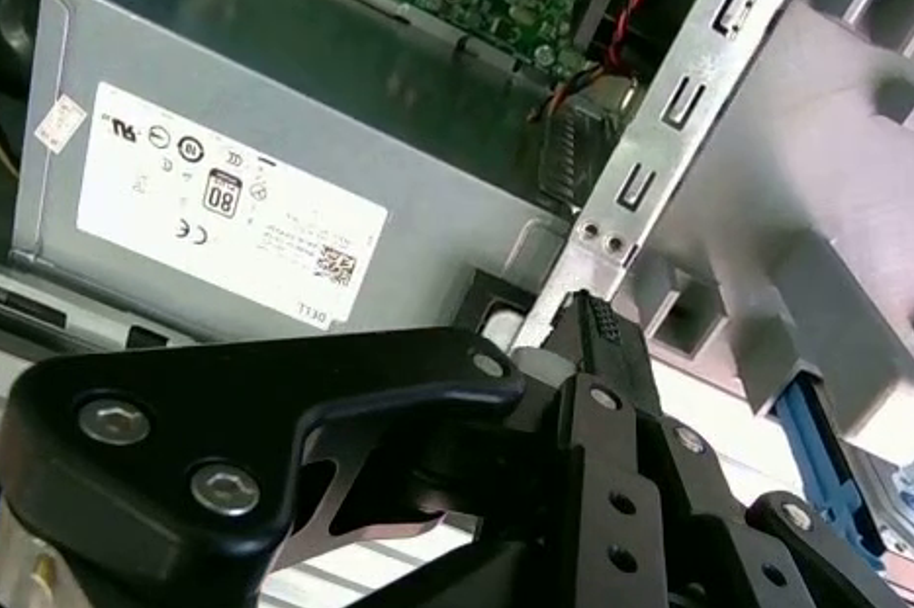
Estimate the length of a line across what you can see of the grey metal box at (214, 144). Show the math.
True span ≈ 13.3 cm
Opposite edges: (27, 123), (536, 181)
Span in the image = √((536 − 27)² + (181 − 123)²) = 512 px
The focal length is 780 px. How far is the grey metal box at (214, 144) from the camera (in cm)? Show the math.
Distance = focal length × true span ÷ span in the image = 780 × 13.3 ÷ 512 = 20.3 cm
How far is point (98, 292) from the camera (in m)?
0.220
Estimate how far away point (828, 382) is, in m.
0.283
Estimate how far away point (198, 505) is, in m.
0.071
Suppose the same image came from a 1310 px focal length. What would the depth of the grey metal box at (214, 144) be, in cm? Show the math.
Distance = focal length × true span ÷ span in the image = 1310 × 13.3 ÷ 512 = 34.0 cm
